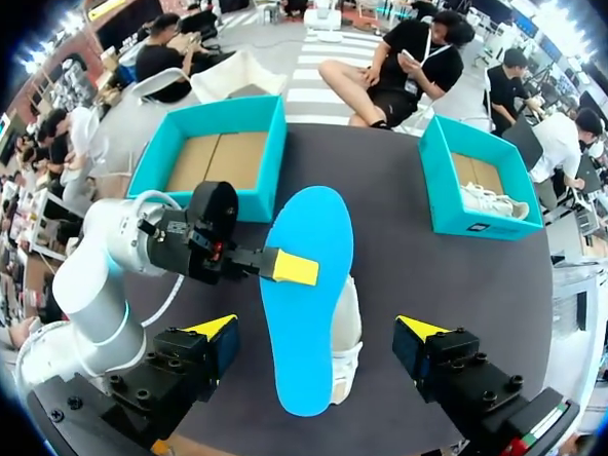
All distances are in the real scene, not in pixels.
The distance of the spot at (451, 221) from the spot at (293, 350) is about 43.5 cm.
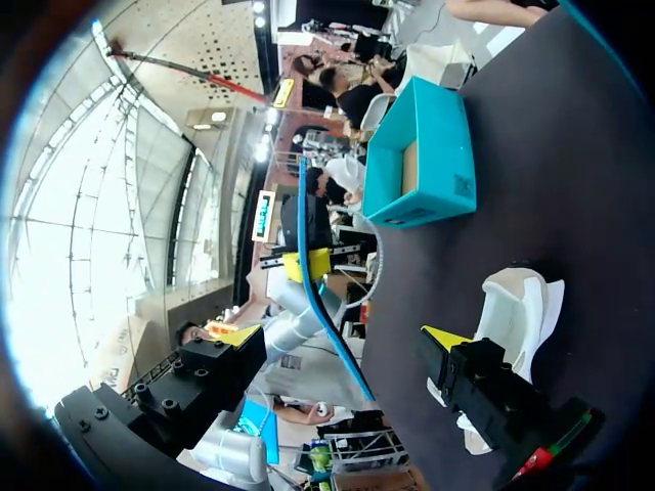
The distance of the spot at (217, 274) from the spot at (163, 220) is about 278.9 cm.
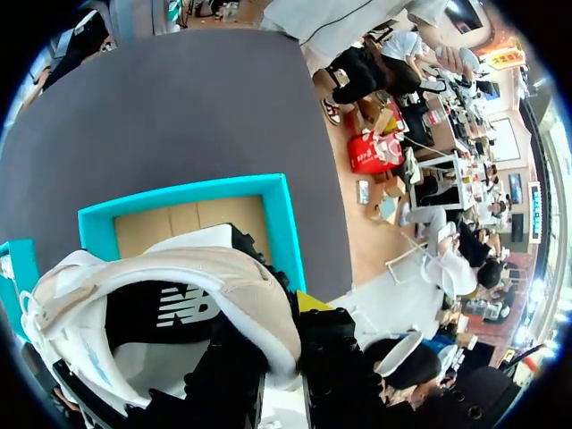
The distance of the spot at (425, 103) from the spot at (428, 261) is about 160.8 cm.
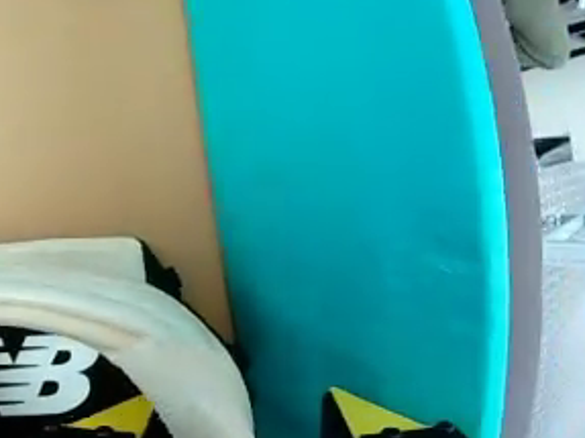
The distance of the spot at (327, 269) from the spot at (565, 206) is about 244.6 cm.
